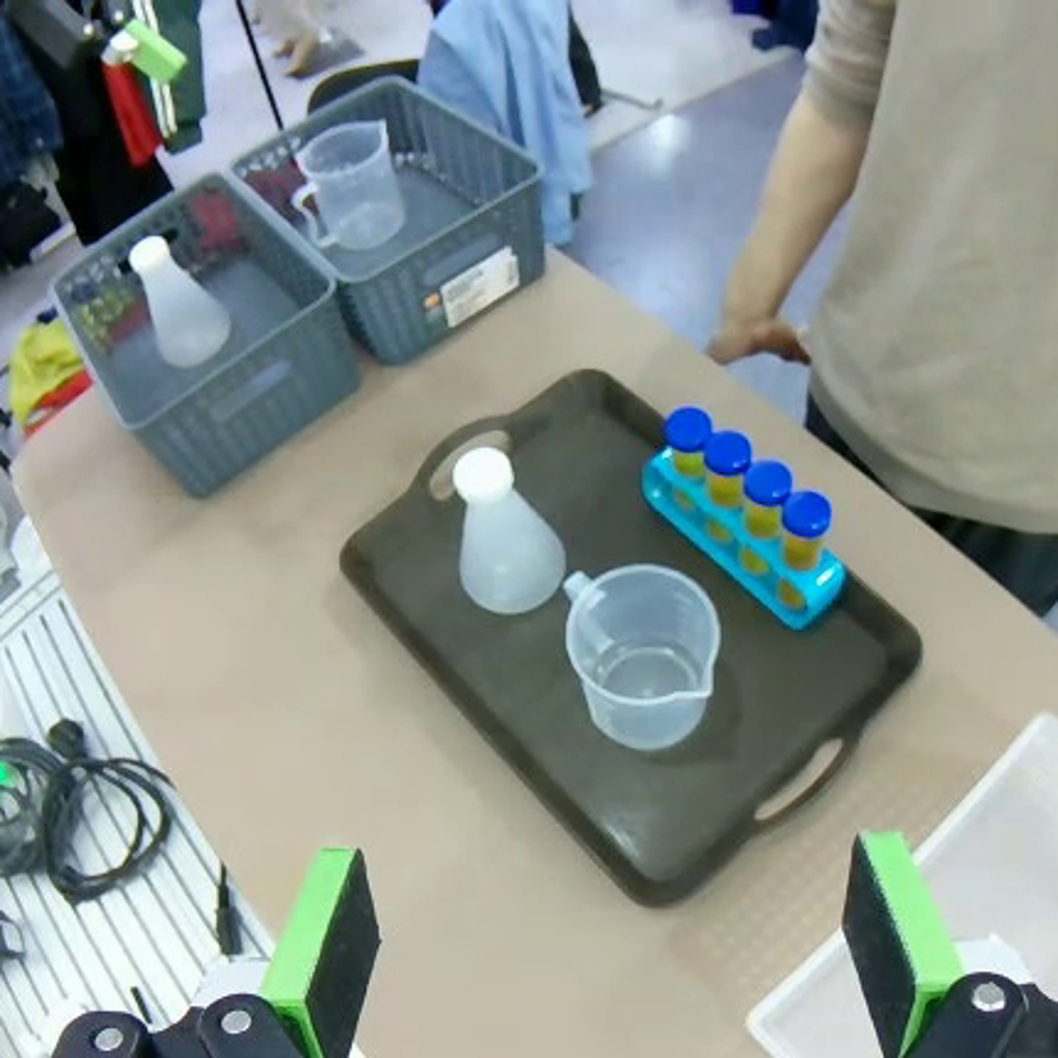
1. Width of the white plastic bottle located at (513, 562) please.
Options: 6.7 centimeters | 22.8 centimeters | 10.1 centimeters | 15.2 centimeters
6.7 centimeters
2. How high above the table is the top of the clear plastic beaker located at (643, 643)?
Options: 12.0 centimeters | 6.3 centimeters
12.0 centimeters
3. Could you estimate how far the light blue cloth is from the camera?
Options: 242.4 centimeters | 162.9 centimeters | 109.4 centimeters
162.9 centimeters
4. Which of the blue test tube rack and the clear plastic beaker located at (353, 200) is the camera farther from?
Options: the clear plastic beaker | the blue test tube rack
the clear plastic beaker
